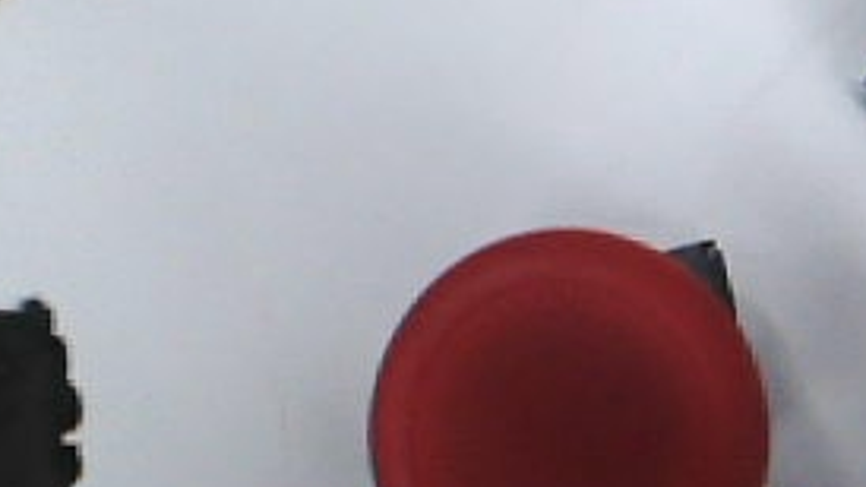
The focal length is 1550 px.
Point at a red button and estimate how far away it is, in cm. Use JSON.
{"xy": [567, 396], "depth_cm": 14.5}
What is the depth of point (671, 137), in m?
0.223
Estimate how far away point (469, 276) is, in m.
0.150
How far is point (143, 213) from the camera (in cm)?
22.8
